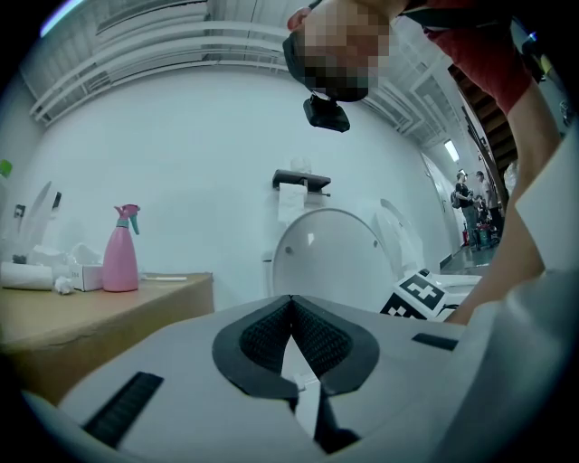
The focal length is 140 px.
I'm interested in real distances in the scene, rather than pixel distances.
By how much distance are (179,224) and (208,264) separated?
22.1 centimetres

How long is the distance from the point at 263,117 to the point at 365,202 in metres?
0.954

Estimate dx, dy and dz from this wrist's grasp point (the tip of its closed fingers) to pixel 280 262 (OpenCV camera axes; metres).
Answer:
(-0.026, 0.016, 0.180)

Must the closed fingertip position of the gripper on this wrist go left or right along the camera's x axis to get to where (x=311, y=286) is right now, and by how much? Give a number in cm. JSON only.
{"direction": "right", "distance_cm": 4.6}

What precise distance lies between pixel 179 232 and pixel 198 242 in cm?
10.0

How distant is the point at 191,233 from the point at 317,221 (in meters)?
0.517

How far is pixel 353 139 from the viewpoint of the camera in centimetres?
107.8

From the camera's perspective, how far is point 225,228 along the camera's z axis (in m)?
0.565

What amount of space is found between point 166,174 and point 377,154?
175.1 centimetres

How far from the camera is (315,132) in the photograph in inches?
36.31

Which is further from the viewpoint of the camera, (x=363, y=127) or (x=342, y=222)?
(x=363, y=127)

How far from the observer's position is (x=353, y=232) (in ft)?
1.236

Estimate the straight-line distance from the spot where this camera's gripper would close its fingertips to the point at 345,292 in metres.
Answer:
0.268

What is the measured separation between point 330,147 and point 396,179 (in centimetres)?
85.8

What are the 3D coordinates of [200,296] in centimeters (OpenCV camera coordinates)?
(-25.1, 18.8, 32.8)

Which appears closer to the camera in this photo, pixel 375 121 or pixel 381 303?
pixel 381 303

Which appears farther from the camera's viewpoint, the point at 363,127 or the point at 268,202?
the point at 363,127

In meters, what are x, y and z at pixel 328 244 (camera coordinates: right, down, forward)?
(0.106, 0.037, 0.347)

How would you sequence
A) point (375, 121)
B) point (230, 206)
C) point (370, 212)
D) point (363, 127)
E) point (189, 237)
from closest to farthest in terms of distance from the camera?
point (189, 237) → point (230, 206) → point (370, 212) → point (363, 127) → point (375, 121)

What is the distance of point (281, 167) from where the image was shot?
73.5cm

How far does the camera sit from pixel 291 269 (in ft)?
0.962

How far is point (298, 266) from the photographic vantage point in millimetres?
301

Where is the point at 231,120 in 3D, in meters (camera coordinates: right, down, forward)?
(-0.378, -0.731, 0.720)

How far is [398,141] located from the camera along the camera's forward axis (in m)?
1.606

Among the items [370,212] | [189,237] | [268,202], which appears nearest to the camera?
[189,237]

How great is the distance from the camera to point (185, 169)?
1.843 feet

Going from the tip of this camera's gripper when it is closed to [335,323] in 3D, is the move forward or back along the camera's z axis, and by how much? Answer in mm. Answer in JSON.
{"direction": "back", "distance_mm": 43}
